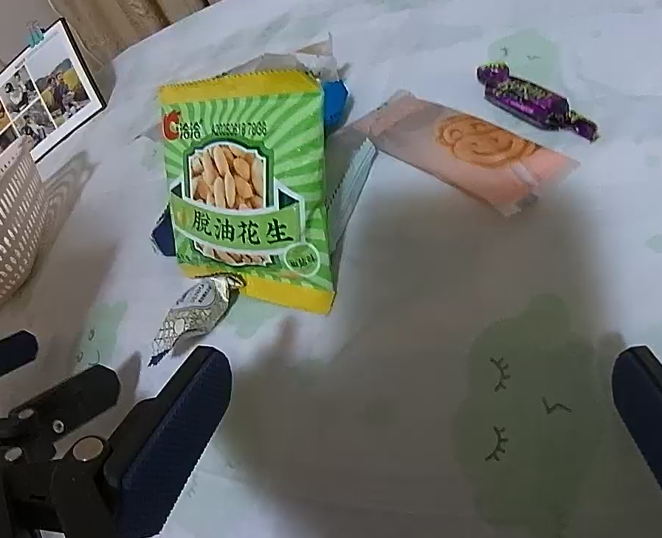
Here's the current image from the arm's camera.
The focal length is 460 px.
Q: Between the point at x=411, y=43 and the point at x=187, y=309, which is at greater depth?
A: the point at x=411, y=43
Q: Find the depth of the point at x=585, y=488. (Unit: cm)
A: 9.6 cm
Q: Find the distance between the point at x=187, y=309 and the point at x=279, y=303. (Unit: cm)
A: 3.8 cm
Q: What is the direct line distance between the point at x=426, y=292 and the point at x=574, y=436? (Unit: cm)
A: 7.1 cm
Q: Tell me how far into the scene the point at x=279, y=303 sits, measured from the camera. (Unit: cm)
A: 18.3 cm
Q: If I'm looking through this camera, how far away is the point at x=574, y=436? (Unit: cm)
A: 10.6 cm
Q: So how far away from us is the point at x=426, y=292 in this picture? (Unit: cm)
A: 15.6 cm
